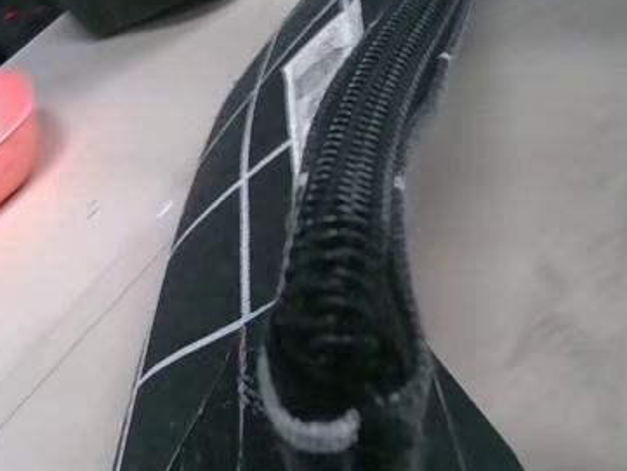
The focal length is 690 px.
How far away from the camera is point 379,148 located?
0.073 metres

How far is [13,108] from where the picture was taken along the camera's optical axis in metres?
0.407

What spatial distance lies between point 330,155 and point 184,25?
38.6 centimetres

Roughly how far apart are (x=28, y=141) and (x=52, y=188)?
39 millimetres

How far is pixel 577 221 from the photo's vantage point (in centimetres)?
15.3

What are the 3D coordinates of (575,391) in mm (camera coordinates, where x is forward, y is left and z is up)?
(124, -46, -28)

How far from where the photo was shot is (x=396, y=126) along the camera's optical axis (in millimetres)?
77

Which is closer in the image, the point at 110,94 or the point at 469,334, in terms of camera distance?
the point at 469,334

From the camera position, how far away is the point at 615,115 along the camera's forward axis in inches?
6.81

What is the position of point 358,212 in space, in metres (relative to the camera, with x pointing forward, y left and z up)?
(0.065, -0.004, 0.002)

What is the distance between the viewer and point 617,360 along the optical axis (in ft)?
0.411

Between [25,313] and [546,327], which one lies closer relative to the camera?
[546,327]

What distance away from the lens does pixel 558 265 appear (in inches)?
5.79

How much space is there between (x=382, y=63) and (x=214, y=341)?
62 mm

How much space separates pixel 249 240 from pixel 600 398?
0.069m

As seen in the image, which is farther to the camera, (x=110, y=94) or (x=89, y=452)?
(x=110, y=94)

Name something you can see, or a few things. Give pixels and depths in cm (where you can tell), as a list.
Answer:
- zipper [369, 197]: 6.6 cm
- small white label [320, 47]

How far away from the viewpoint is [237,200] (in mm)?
144
